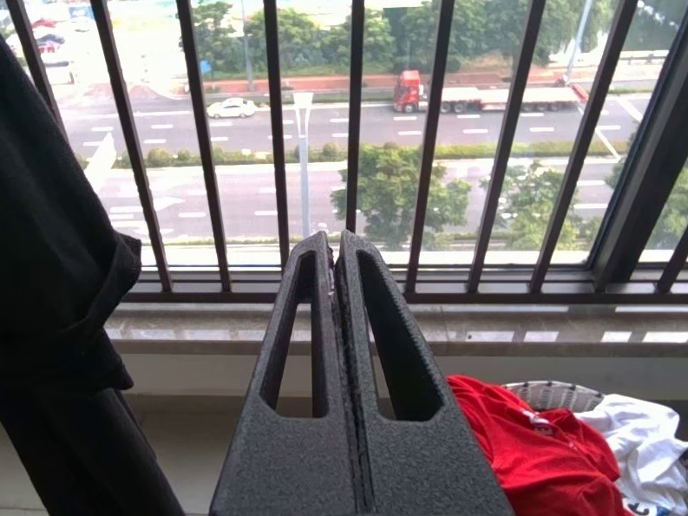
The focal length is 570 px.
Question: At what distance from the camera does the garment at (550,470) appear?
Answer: Estimated at 811 millimetres.

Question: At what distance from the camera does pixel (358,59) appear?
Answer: Estimated at 877 millimetres.

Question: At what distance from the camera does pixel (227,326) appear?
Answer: Estimated at 1149 millimetres.

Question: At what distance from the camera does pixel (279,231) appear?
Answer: Estimated at 1077 millimetres.

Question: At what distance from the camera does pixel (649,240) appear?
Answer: Estimated at 1190 millimetres.

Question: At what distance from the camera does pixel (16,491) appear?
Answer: Estimated at 1132 millimetres.

